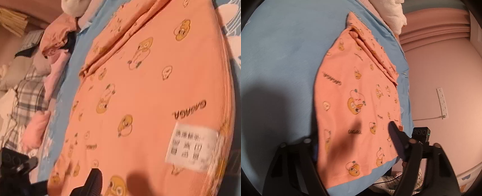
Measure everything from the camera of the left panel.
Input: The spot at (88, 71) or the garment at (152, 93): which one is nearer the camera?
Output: the garment at (152, 93)
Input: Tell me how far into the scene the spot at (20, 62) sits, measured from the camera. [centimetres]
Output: 124.0 centimetres
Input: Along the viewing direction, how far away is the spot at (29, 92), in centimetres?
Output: 96.8 centimetres
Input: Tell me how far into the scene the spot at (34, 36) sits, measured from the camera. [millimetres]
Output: 1339 millimetres
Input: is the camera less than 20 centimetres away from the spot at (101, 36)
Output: nope
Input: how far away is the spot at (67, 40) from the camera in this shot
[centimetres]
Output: 72.2 centimetres
